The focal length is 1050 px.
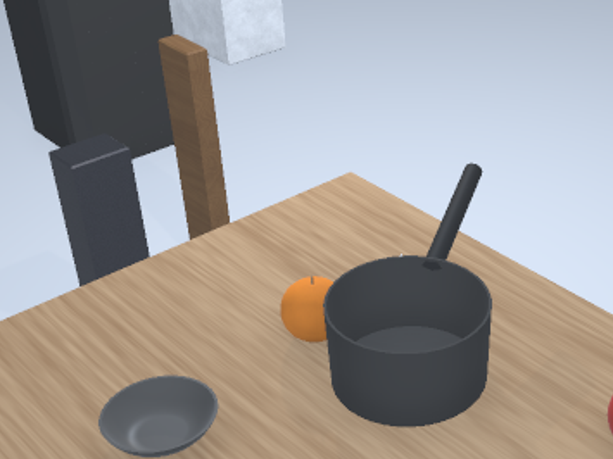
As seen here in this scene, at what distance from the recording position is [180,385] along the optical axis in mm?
1090

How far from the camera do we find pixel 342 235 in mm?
1354

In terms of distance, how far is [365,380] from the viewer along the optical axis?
1025 millimetres

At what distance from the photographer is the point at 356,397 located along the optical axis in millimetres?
1047

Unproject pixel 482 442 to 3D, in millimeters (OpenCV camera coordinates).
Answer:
(170, 209, 1011)

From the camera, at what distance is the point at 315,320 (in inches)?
44.45

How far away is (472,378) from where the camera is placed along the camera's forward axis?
103.7 centimetres

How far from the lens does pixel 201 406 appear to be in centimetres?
107.3

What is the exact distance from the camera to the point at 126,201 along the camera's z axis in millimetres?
2421

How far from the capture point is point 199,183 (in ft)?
8.602
